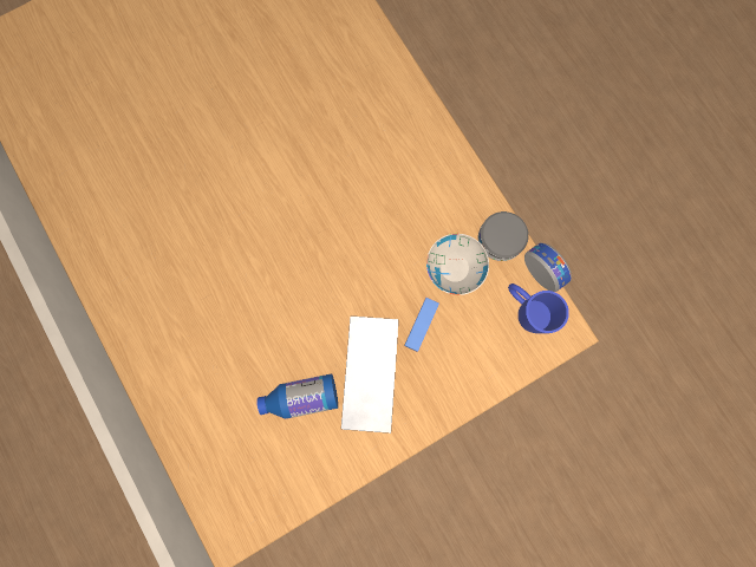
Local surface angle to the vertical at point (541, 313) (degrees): 89
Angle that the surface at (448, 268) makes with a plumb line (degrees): 89
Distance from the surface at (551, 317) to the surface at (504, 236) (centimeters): 16.5
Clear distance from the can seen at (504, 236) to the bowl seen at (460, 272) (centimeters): 0.7
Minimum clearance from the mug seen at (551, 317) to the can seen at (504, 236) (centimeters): 4.8
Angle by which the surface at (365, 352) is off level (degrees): 0
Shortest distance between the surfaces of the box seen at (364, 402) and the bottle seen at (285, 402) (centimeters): 1.3
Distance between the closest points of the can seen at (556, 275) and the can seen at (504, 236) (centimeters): 0.7
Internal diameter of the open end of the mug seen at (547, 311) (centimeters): 6.3
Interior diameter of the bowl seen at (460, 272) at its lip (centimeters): 10.6
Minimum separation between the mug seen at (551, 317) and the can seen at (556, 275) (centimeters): 1.0
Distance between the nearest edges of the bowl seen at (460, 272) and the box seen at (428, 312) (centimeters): 2.3
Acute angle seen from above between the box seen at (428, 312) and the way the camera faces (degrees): 26
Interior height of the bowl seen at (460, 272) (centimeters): 3.8
